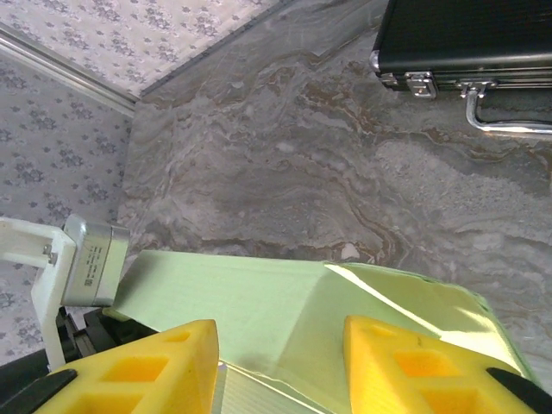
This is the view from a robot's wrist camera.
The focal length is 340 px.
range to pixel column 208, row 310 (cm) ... 12.5
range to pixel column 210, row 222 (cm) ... 52.7
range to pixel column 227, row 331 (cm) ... 11.1
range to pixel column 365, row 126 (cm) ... 40.3
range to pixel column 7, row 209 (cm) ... 59.8
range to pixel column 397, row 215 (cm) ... 35.3
